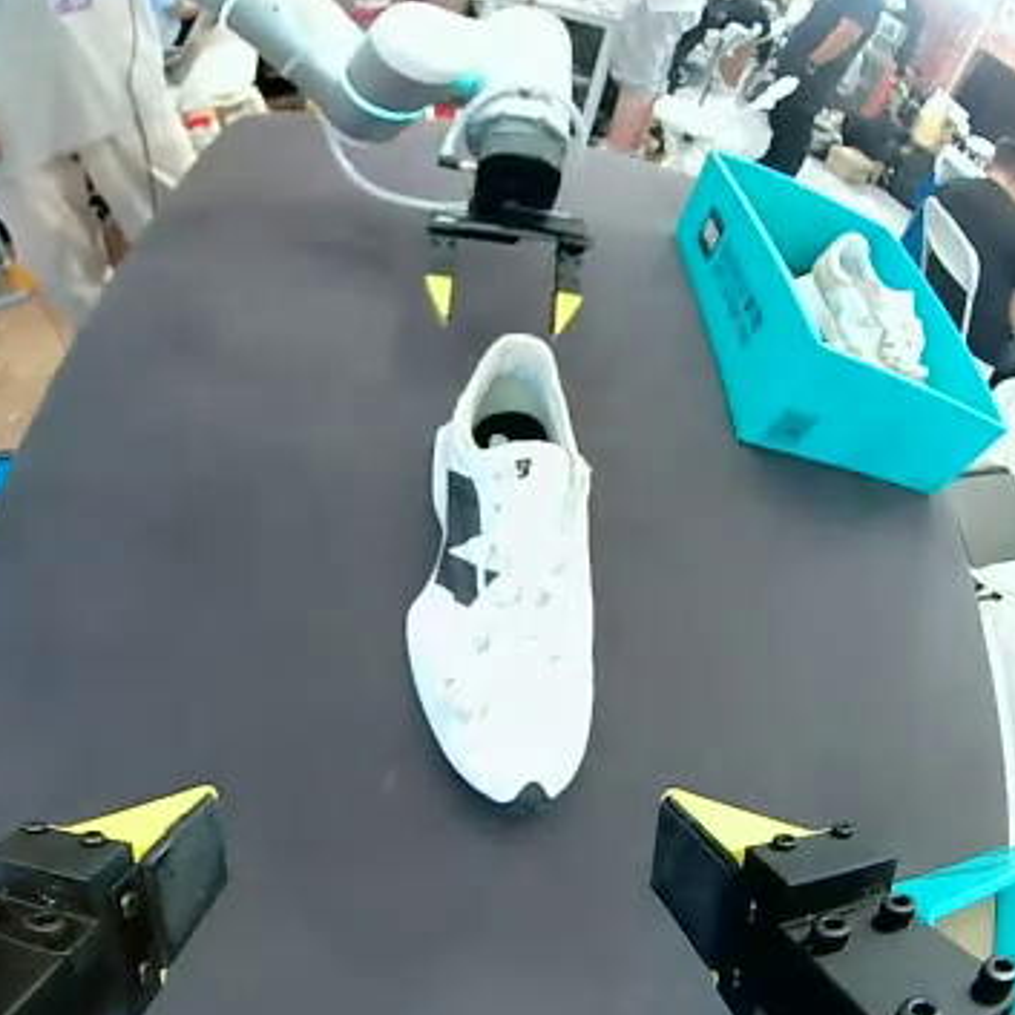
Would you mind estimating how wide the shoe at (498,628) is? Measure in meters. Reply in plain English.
Side to side, the width of the shoe at (498,628) is about 0.091 m.
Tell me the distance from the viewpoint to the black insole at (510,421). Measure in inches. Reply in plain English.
The black insole at (510,421) is at a depth of 16.1 in.
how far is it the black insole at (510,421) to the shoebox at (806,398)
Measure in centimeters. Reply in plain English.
The distance of the black insole at (510,421) from the shoebox at (806,398) is about 27.7 cm.
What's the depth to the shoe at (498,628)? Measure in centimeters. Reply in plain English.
The shoe at (498,628) has a depth from the camera of 33.1 cm.
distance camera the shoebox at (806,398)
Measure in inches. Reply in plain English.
Seen from the camera, the shoebox at (806,398) lies at a depth of 17.4 in.
